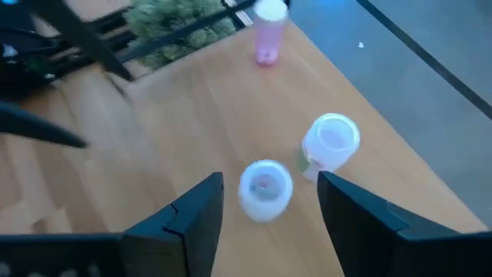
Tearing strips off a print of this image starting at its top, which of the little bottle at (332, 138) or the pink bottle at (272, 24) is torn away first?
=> The pink bottle.
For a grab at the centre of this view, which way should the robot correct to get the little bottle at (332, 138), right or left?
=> Right.
